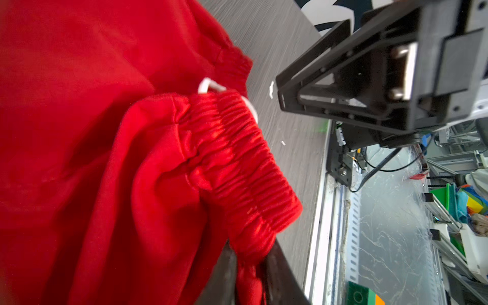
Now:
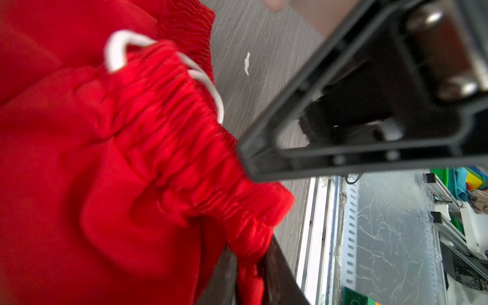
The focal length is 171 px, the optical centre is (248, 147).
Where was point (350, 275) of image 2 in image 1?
[353, 272]
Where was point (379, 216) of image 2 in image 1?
[379, 226]
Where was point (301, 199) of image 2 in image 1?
[312, 201]
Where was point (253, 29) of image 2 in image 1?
[276, 63]
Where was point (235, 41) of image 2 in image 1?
[263, 72]
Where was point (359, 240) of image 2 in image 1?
[361, 243]
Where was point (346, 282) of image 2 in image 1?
[349, 278]
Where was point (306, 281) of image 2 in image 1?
[316, 270]
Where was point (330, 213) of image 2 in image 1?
[335, 216]
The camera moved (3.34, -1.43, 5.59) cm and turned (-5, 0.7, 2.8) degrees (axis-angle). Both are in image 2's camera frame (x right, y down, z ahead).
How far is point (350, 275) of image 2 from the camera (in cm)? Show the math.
Match in image 1: (353, 272)
Lens distortion: small, but non-square pixels can throw off triangulation
Depth by eye: about 26.8 cm
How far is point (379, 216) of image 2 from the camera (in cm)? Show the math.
Match in image 1: (379, 226)
Lens distortion: small, but non-square pixels can throw off triangulation
Depth by eye: about 35.5 cm
